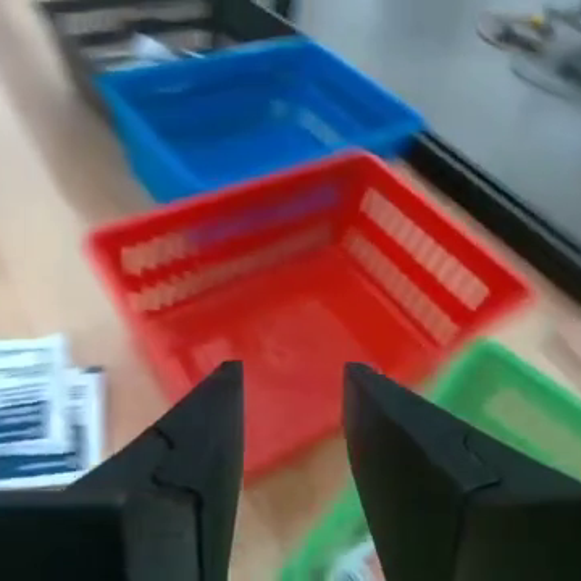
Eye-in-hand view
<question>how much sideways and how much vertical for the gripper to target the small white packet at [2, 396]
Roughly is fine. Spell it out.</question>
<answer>Eleven centimetres to the left, six centimetres down.</answer>
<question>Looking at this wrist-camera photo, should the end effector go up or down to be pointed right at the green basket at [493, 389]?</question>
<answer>Down.</answer>
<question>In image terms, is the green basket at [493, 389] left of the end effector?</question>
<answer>No.</answer>
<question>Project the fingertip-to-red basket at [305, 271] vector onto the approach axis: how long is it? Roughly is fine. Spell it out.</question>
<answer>Seventeen centimetres.</answer>
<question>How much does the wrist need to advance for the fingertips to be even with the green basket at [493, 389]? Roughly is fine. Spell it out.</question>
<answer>Seven centimetres.</answer>
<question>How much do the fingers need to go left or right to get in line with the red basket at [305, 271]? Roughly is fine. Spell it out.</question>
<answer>Two centimetres to the right.</answer>
